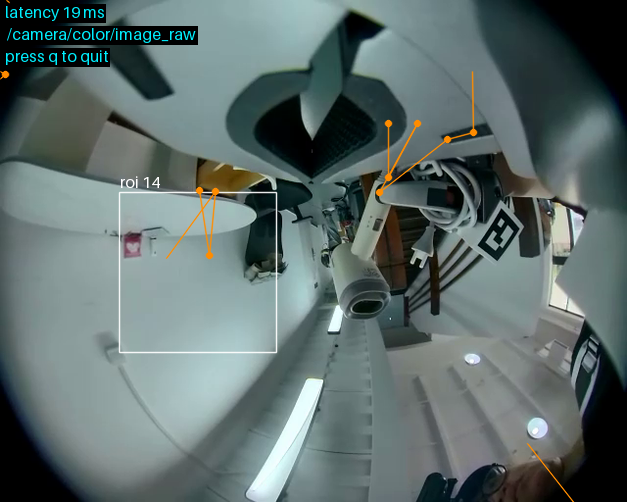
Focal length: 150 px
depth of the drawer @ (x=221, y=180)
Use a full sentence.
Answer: The camera sees the drawer @ (x=221, y=180) at a depth of 65.5 cm.
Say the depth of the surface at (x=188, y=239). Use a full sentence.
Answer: The depth of the surface at (x=188, y=239) is 85.1 cm.
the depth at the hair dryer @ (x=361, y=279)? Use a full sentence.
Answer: The estimated depth of the hair dryer @ (x=361, y=279) from the camera is 19.4 cm.
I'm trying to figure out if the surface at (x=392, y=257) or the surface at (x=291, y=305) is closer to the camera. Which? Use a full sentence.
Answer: Measured from the camera, the closer of the surface at (x=392, y=257) and the surface at (x=291, y=305) is the surface at (x=392, y=257).
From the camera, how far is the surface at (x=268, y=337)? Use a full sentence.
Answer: Seen from the camera, the surface at (x=268, y=337) lies at a depth of 155.8 cm.
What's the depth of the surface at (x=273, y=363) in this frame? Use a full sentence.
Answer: In camera coordinates, the surface at (x=273, y=363) has a depth of 151.6 cm.
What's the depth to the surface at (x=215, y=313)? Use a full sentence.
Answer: In this image, the depth of the surface at (x=215, y=313) is roughly 97.3 cm.
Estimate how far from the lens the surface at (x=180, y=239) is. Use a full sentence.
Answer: From the lens, the surface at (x=180, y=239) is about 79.3 cm away.
